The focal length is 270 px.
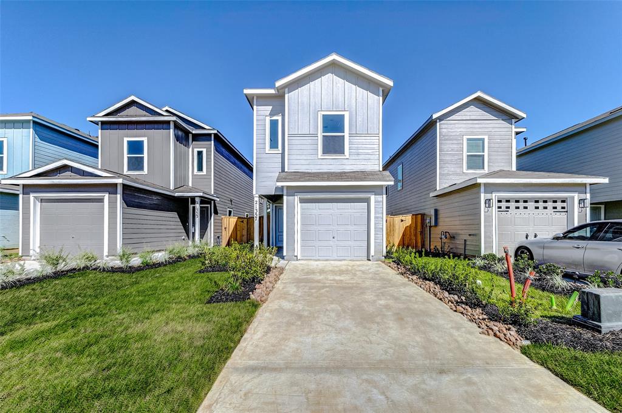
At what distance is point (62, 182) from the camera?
10.1m

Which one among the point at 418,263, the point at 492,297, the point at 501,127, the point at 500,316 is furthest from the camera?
the point at 501,127

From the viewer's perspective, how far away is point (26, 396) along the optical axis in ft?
8.76

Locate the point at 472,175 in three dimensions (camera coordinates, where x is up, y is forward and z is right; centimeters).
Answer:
(150, 1302, 773)

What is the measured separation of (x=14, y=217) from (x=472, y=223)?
2232 cm

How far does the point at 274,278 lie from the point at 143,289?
309 cm

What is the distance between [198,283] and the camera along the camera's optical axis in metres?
6.83

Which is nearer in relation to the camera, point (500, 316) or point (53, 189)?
point (500, 316)

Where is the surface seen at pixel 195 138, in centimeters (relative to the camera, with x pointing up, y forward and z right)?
(393, 1577, -672)

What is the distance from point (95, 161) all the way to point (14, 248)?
7.18 metres

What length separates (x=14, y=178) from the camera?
10.2m

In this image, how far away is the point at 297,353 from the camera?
3473mm

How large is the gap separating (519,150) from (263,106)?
16918mm

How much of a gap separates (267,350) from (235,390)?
835mm

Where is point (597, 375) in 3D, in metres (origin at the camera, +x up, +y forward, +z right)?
(-1.83, 2.94, 3.10)

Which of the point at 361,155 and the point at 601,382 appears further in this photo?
the point at 361,155

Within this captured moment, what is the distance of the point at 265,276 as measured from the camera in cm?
725

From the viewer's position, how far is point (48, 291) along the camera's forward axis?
605 centimetres

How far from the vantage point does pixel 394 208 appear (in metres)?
20.5

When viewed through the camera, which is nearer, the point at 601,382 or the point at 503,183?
the point at 601,382

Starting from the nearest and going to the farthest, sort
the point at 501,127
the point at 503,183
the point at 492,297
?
the point at 492,297
the point at 503,183
the point at 501,127

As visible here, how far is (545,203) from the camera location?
9789 mm

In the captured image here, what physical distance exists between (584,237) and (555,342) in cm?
509
